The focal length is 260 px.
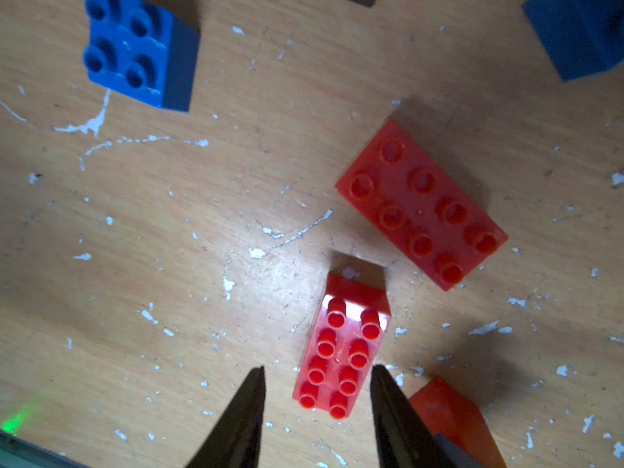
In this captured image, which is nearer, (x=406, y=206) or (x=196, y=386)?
(x=406, y=206)

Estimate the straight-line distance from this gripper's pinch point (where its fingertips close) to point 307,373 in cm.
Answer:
3.3

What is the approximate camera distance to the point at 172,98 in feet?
0.35

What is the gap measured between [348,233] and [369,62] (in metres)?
0.07

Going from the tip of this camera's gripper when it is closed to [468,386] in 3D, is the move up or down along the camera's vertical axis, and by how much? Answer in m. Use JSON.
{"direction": "down", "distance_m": 0.028}

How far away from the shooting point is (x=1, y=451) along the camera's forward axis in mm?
239

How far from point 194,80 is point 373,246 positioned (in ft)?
0.35

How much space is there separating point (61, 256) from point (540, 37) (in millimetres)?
250

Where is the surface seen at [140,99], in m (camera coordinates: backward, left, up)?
(-0.101, 0.067, 0.049)

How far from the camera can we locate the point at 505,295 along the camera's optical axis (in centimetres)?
12.7

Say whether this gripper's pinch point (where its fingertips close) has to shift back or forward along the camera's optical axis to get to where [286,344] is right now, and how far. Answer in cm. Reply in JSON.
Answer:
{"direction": "forward", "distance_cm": 5.6}

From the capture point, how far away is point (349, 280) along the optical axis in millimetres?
132

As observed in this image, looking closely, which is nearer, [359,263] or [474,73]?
[474,73]

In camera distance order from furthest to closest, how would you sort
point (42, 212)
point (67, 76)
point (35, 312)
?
point (35, 312) > point (42, 212) > point (67, 76)

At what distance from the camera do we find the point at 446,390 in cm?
13.9

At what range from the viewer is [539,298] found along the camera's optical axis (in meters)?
0.12

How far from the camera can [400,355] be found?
14.4cm

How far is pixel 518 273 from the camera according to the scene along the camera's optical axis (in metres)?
0.12

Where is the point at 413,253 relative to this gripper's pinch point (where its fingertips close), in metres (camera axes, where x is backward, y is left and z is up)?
(-0.007, -0.039, 0.043)

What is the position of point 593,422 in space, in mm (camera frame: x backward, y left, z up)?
(-142, -151, -95)

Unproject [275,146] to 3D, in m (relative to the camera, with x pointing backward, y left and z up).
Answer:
(-0.119, 0.017, 0.037)

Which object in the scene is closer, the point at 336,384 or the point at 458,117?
the point at 458,117

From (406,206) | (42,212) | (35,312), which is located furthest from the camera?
(35,312)

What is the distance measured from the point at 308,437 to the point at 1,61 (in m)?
0.25

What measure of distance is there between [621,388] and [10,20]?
0.34 meters

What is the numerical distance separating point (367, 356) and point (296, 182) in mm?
81

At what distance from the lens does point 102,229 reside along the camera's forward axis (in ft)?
0.47
